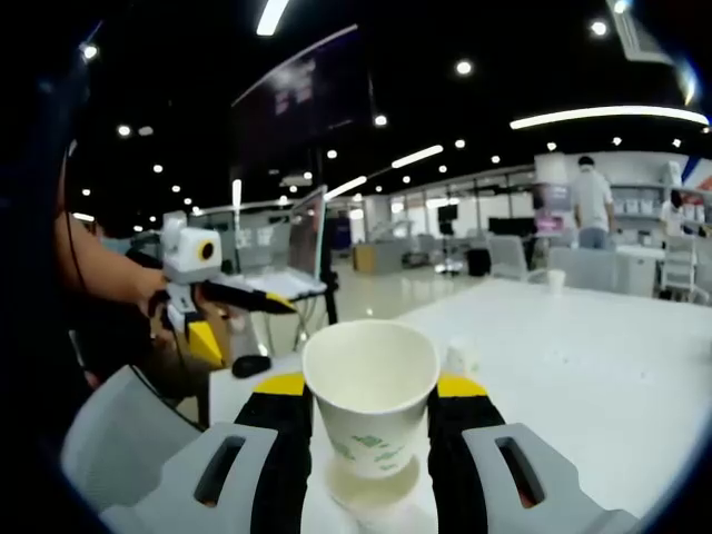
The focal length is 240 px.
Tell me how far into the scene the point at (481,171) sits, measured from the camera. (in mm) I'd estimate 5060 millimetres.
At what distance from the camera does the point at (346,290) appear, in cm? About 463 centimetres from the camera.
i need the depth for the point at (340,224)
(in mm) It's roughly 6145 millimetres from the lens.
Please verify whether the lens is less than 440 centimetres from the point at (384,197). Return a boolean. False
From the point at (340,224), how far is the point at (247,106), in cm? Just about 559 centimetres.
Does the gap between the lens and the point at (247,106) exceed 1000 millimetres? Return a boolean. False
